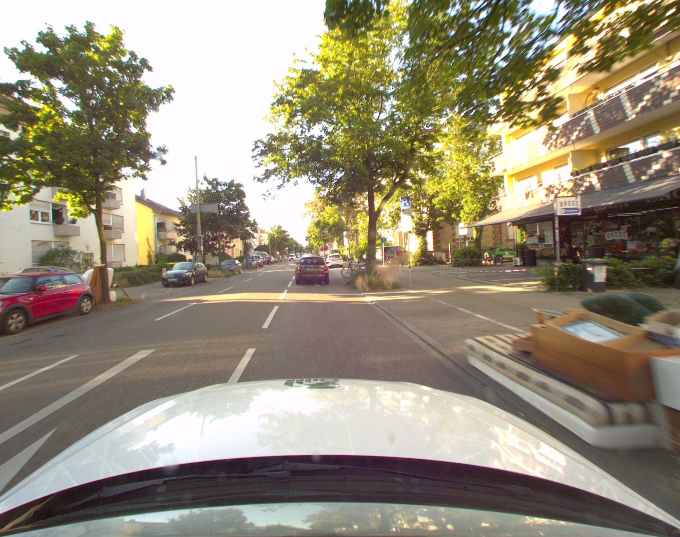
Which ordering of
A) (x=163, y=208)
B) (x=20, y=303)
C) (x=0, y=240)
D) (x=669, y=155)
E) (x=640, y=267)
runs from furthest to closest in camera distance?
(x=163, y=208), (x=0, y=240), (x=669, y=155), (x=640, y=267), (x=20, y=303)

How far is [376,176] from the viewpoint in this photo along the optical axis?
1528cm

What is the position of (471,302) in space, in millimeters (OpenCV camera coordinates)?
(3455, 869, 9432)

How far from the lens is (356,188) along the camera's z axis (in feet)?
47.3

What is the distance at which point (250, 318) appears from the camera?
7.87 meters

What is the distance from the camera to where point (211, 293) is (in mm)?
14076

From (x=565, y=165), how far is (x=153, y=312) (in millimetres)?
21517

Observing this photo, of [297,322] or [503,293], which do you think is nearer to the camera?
[297,322]

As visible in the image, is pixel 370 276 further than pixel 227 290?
No

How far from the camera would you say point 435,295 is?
11.1 meters

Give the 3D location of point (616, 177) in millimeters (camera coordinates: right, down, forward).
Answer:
(11189, -3740, 14792)

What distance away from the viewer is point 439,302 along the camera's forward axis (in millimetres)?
9670

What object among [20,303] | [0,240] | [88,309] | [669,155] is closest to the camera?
[20,303]

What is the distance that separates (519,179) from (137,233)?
1539 inches

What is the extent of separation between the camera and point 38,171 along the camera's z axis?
9.97 meters

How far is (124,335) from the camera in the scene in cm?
662

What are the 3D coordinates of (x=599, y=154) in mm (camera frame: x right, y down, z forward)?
(12305, -5440, 17163)

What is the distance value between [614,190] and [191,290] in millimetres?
19177

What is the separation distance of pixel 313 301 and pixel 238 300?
8.35 feet

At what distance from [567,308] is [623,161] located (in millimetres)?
14229

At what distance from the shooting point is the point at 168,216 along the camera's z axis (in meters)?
42.7

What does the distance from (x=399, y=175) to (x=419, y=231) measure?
17868 mm

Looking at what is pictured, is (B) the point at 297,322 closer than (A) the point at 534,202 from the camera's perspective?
Yes
